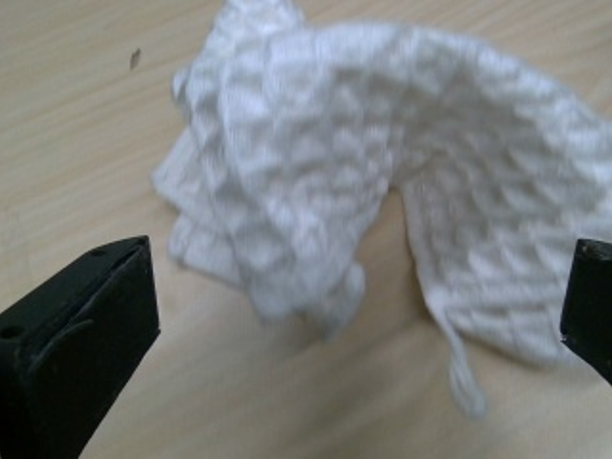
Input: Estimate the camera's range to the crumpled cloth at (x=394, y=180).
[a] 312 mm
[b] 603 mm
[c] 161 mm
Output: [c] 161 mm
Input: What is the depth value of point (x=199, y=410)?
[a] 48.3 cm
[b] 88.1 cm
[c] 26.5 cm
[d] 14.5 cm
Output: [d] 14.5 cm
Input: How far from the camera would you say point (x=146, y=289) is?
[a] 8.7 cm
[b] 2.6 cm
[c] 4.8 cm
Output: [a] 8.7 cm
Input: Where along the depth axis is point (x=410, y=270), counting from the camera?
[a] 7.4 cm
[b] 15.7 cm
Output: [b] 15.7 cm
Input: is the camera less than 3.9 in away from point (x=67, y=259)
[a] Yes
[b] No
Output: [b] No
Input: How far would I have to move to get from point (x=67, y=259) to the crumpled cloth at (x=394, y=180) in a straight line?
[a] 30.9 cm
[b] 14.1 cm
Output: [b] 14.1 cm
